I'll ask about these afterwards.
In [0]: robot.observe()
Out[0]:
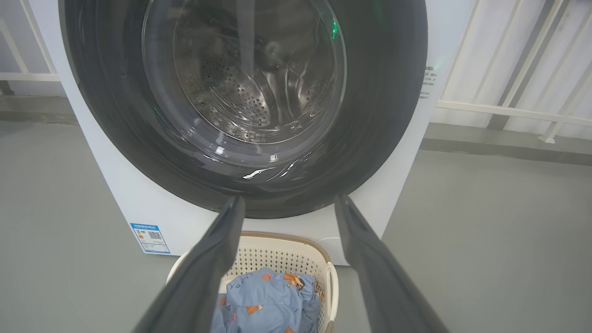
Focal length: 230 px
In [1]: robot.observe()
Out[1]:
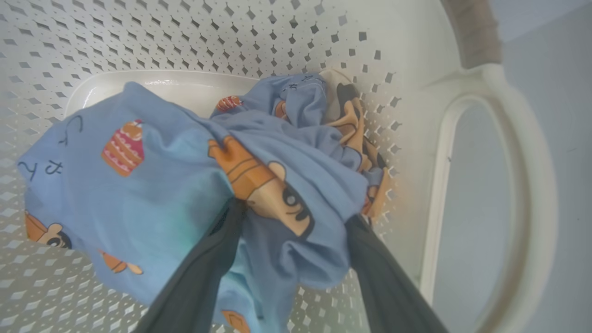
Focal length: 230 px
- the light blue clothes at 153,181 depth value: 81 mm
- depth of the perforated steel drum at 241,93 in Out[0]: 383 mm
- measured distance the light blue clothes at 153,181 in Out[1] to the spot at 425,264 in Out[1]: 108 mm
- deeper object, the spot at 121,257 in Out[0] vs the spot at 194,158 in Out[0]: the spot at 121,257 in Out[0]
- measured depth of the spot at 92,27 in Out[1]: 125 mm
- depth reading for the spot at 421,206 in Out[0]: 801 mm
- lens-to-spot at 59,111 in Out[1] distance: 164 mm
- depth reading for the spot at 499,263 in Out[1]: 217 mm
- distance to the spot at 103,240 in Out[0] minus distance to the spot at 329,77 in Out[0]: 275 mm
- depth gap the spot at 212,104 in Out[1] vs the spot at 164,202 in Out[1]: 96 mm
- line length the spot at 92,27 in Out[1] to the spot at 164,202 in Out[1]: 124 mm
